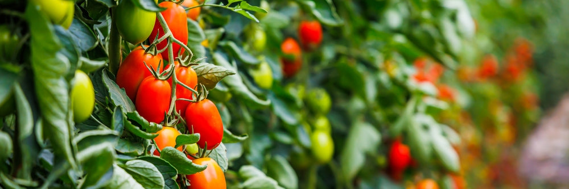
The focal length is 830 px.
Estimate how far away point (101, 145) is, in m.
0.90
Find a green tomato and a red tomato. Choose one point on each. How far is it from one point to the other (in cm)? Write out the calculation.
Green tomato: at (82, 97), depth ≈ 90.1 cm
Red tomato: at (136, 70), depth ≈ 103.5 cm
Gap across the image ≈ 4.7 cm
Depth gap = 103.5 - 90.1 = 13.4 cm
Straight-line distance = √(gap across the image² + depth gap²) = √(4.7² + 13.4²) = 14.2 cm
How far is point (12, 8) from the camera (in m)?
0.88
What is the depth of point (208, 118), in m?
1.05
